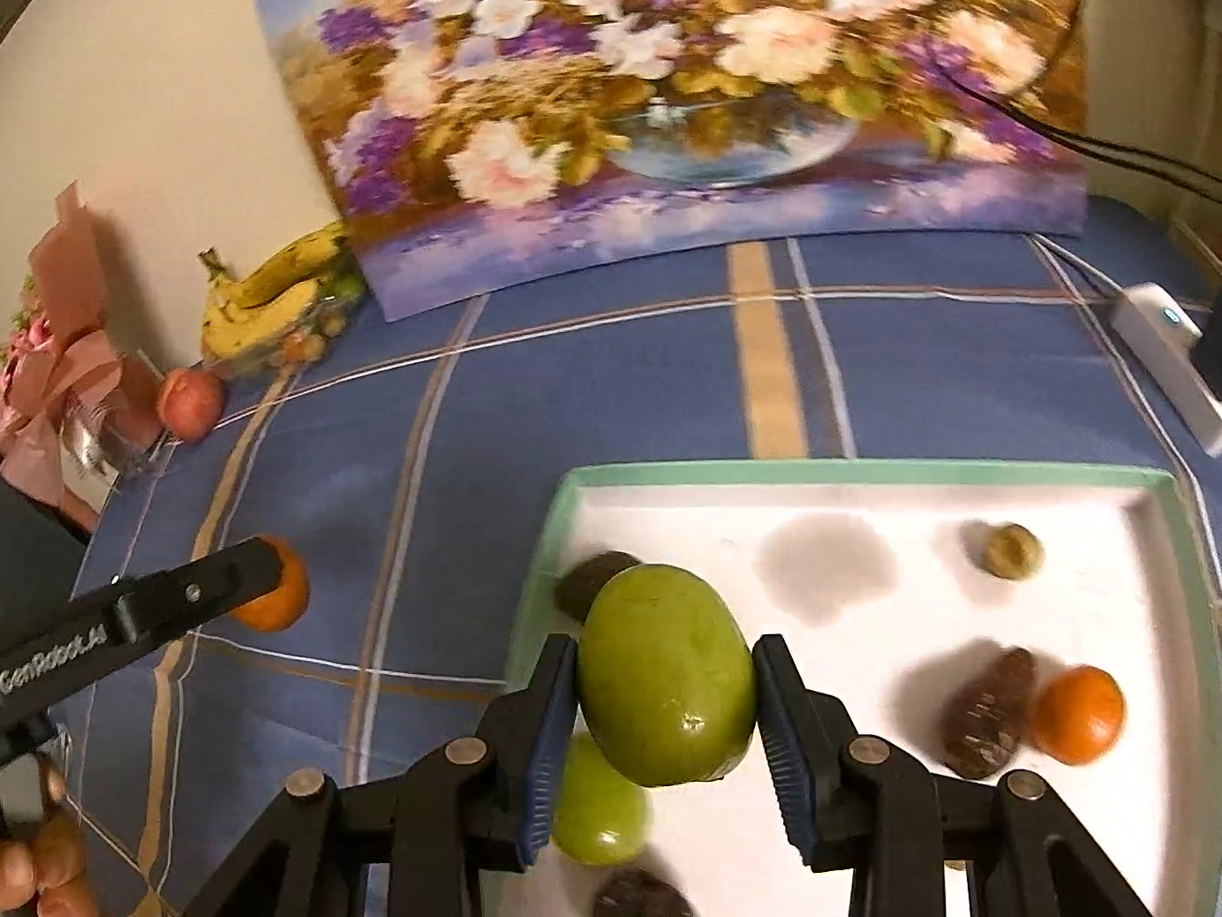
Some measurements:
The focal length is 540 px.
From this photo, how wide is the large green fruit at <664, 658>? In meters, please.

0.034 m

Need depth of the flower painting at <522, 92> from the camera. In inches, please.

10.7 in

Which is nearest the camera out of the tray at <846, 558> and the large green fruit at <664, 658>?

the large green fruit

